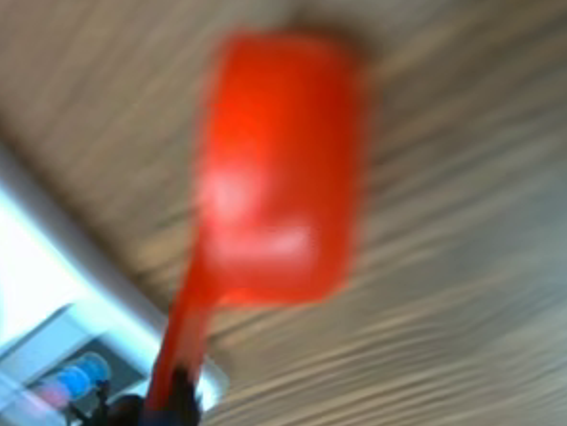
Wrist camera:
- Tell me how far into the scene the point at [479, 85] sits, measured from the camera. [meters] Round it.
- The point at [479, 85] sits about 0.15 meters away.
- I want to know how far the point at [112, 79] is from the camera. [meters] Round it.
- The point at [112, 79] sits about 0.19 meters away.
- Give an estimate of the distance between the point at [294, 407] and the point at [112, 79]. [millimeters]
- It's about 130 millimeters.
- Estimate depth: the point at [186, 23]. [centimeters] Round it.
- Depth: 18 centimeters.
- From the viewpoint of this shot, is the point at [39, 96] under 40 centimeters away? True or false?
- true
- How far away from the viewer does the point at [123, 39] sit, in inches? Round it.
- 7 inches or so.
